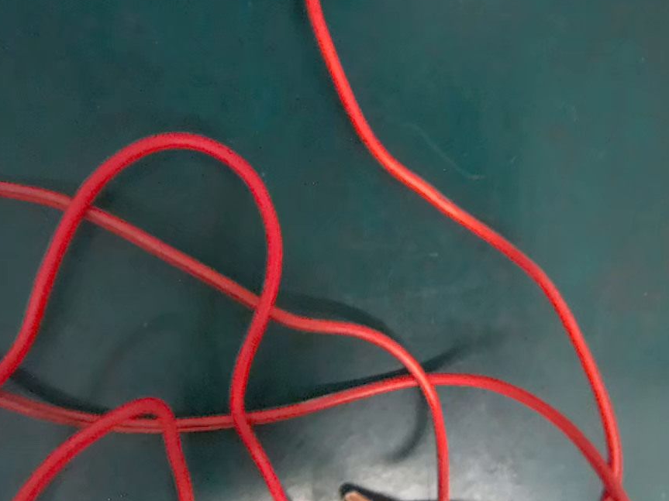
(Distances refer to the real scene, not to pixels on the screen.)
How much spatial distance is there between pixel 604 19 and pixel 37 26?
0.145m

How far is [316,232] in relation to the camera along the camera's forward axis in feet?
0.442

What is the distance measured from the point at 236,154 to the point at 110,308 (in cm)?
4.5

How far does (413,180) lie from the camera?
0.453 feet

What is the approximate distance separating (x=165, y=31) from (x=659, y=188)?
142 mm

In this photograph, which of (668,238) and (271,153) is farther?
(668,238)

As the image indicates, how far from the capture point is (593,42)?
0.495 feet

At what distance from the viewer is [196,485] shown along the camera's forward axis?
12.7 centimetres

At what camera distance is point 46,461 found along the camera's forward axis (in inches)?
4.60

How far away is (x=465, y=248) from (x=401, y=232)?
0.062 ft

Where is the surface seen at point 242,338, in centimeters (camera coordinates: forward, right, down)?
(13.0, -2.2, 2.1)

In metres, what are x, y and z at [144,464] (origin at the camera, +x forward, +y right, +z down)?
(0.125, -0.045, 0.049)

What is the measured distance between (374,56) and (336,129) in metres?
0.020

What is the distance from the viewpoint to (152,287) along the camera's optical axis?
0.127m

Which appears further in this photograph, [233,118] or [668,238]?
[668,238]

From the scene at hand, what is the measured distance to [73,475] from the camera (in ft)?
0.402

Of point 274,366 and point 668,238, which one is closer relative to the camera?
point 274,366

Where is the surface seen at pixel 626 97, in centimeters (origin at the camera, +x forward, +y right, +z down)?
(15.3, 8.6, -4.2)

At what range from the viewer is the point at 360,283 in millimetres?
137

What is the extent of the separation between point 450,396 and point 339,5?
99 mm

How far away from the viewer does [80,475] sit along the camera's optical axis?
0.403 ft
